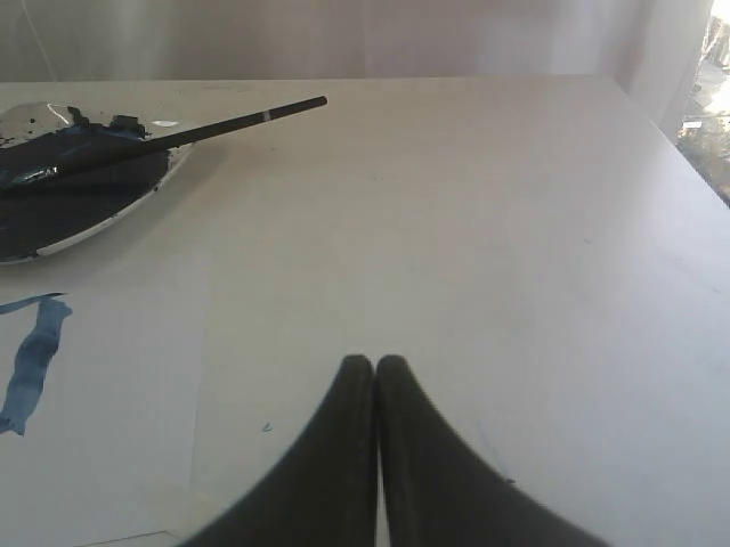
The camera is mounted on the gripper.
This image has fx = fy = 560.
Question: Distance, the brush at <217, 127> to the paper at <114, 422>? (Unit: m) Return JSON.
Answer: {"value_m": 0.295}

Question: Distance, point <691, 39> to the blue triangle at <31, 359>? (Unit: m) Return JSON.
Answer: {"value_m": 0.820}

Question: Distance, point <321, 38> to point <586, 88>? (Unit: m) Return JSON.
Answer: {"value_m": 0.351}

Question: Distance, point <507, 401> to point <91, 104>? (Unit: m) Return JSON.
Answer: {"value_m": 0.593}

Question: Distance, point <642, 452> to point <601, 59>? (Unit: m) Return JSON.
Answer: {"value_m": 0.620}

Question: Which is farther from the spot the photo was taken from, the paper at <114, 422> or the brush at <217, 127>? Return JSON.
Answer: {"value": "brush"}

